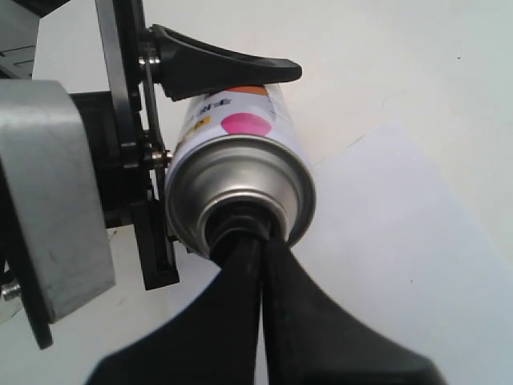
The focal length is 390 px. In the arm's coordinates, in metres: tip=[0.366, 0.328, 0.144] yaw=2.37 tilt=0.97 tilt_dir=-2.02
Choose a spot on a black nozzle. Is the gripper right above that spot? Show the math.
Black nozzle: pixel (231, 215)
Where the gripper would land: (358, 353)
Error right in the image ≈ -0.008 m
Error up in the image ≈ 0.023 m
Image right, in the arm's axes = (cos(yaw), sin(yaw)) = (cos(2.37), sin(2.37)) = (-0.717, 0.697)
Image up, in the arm's axes = (-sin(yaw), cos(yaw)) = (-0.697, -0.717)
Move = error right * image right + error up * image up = -0.008 * (-0.717, 0.697) + 0.023 * (-0.697, -0.717) = (-0.010, -0.022) m
Target = tip + move = (0.366, 0.328) + (-0.010, -0.022) = (0.356, 0.306) m
Distance to move = sqrt((-0.010)^2 + (-0.022)^2) = 0.024 m
Lined up (within 0.02 m)? 0.024 >= 0.02, so no
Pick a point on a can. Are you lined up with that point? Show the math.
Can: pixel (241, 172)
Where the gripper would land: (358, 353)
Error right in the image ≈ -0.005 m
Error up in the image ≈ 0.038 m
Image right, in the arm's axes = (cos(yaw), sin(yaw)) = (cos(2.37), sin(2.37)) = (-0.717, 0.697)
Image up, in the arm's axes = (-sin(yaw), cos(yaw)) = (-0.697, -0.717)
Move = error right * image right + error up * image up = -0.005 * (-0.717, 0.697) + 0.038 * (-0.697, -0.717) = (-0.023, -0.031) m
Target = tip + move = (0.366, 0.328) + (-0.023, -0.031) = (0.343, 0.297) m
Distance to move = sqrt((-0.023)^2 + (-0.031)^2) = 0.039 m
Lined up (within 0.02 m)? 0.039 >= 0.02, so no
